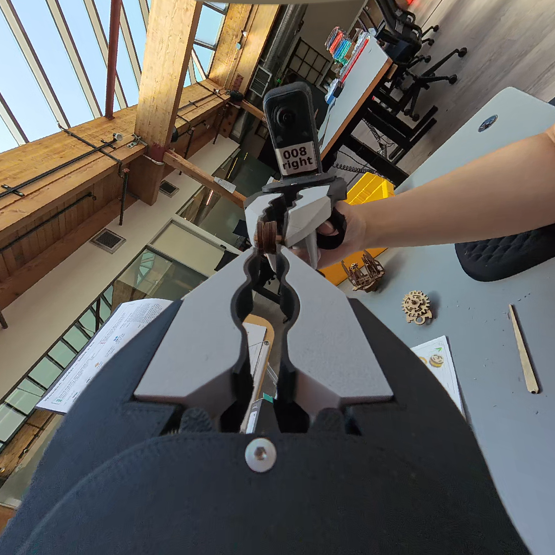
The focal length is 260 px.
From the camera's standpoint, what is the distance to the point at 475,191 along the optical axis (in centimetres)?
29.2

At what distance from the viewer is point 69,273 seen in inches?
158.05

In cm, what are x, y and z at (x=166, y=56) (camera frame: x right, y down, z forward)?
(-161.6, -322.3, 368.5)

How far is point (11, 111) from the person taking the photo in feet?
10.883

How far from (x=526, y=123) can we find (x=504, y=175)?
0.287 m

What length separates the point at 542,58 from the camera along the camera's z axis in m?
1.583

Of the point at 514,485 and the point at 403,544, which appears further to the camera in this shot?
the point at 514,485

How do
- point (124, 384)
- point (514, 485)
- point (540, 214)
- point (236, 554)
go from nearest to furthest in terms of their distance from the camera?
1. point (236, 554)
2. point (124, 384)
3. point (514, 485)
4. point (540, 214)

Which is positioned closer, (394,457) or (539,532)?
(394,457)

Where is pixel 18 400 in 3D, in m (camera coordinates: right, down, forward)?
(-3.250, 1.540, 3.218)

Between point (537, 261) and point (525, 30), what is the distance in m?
2.715

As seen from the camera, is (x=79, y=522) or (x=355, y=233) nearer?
(x=79, y=522)

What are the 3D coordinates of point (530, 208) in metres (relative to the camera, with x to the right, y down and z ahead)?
(0.267, -0.074, 0.283)

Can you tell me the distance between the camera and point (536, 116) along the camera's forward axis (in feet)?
1.434

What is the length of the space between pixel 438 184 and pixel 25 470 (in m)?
4.845

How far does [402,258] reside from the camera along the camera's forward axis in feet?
1.834

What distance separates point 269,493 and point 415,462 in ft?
0.098

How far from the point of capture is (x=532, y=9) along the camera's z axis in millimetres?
1914

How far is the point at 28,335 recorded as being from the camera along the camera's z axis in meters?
3.337

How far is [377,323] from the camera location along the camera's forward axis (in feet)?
0.283

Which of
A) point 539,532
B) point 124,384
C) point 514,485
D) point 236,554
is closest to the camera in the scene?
point 236,554

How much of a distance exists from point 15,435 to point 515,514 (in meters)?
4.941

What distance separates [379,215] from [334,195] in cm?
12.7
